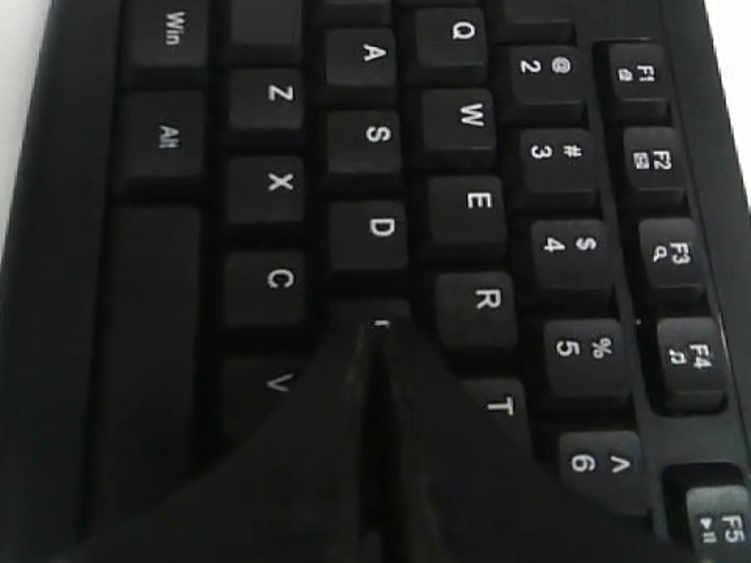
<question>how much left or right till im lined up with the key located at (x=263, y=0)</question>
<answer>The left/right gap between the gripper fingers and the key located at (x=263, y=0) measures 22 millimeters to the left.</answer>
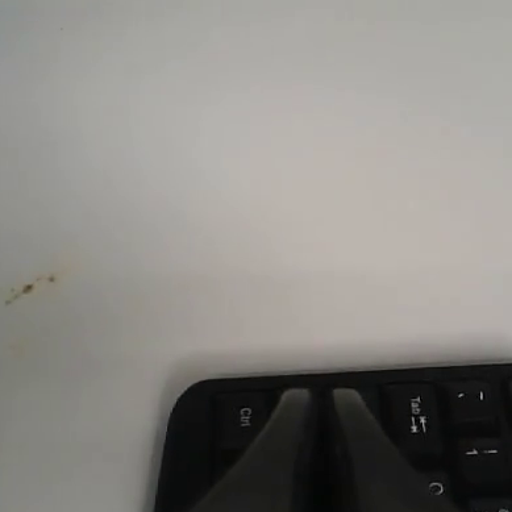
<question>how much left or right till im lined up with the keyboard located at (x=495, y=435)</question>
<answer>The left/right gap between the gripper fingers and the keyboard located at (x=495, y=435) measures 58 millimeters to the right.</answer>
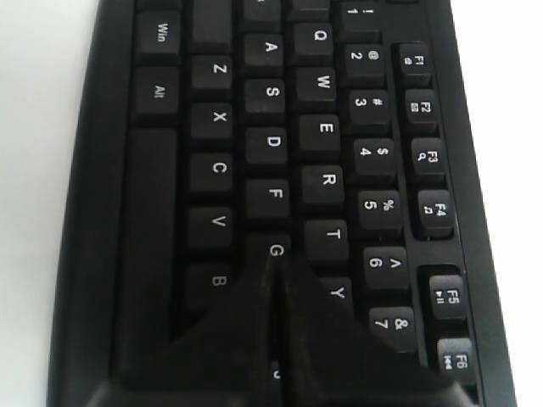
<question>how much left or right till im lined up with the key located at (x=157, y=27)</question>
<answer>The left/right gap between the gripper fingers and the key located at (x=157, y=27) measures 43 millimeters to the left.</answer>
